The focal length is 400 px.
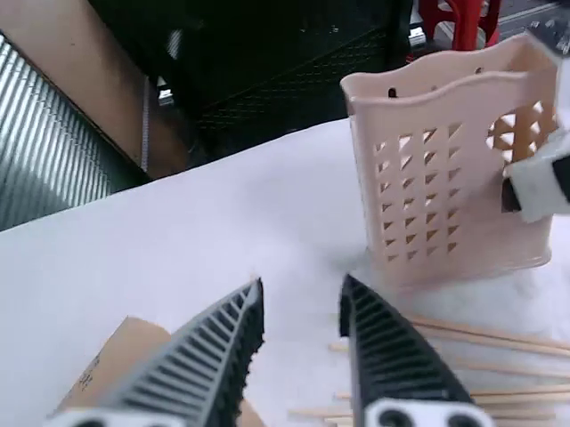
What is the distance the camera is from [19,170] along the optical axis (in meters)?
0.78

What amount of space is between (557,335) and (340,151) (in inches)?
10.25

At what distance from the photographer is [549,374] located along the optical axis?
280 mm

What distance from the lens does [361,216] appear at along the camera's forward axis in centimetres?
39.5

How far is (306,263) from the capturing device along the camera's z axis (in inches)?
15.12

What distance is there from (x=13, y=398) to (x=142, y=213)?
0.23 metres

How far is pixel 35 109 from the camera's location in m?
0.86

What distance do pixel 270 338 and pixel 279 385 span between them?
4.0 centimetres

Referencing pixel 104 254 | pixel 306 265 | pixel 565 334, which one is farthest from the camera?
pixel 104 254

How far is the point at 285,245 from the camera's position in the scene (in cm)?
40.3

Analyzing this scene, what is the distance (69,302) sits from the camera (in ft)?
1.46

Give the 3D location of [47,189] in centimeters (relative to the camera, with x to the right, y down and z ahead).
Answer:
(-49.4, -5.4, 84.0)

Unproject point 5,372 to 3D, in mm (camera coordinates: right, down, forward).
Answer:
(-291, 163, 417)

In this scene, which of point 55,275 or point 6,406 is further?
point 55,275

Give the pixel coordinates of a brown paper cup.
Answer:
(117, 357)

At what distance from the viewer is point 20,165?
2.585 ft

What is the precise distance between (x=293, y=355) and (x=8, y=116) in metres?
0.78

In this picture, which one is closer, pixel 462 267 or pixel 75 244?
pixel 462 267
